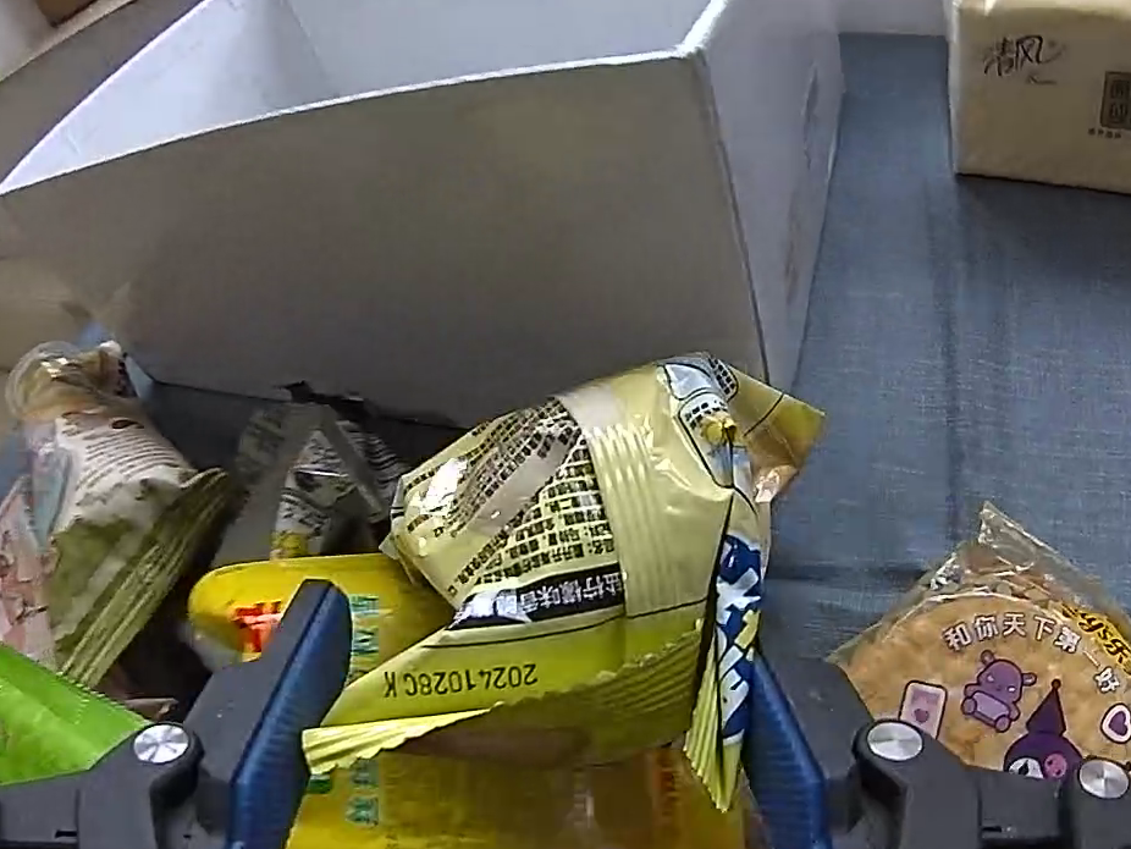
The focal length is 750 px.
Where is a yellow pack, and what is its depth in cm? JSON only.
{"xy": [579, 525], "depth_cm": 10.2}
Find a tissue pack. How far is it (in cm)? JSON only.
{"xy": [1108, 50], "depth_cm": 16.7}
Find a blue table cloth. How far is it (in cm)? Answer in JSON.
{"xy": [1074, 359], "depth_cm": 17.8}
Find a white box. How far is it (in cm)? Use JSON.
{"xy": [470, 155], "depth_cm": 14.4}
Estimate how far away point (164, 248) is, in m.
0.221
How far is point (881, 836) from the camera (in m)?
0.062
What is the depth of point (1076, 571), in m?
0.130
